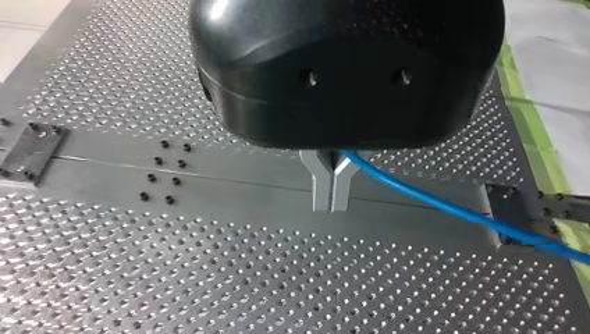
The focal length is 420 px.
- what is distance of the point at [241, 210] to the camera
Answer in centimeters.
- About 52.4 centimeters.
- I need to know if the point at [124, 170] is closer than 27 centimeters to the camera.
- No.
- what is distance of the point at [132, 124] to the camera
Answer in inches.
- About 23.3 inches.
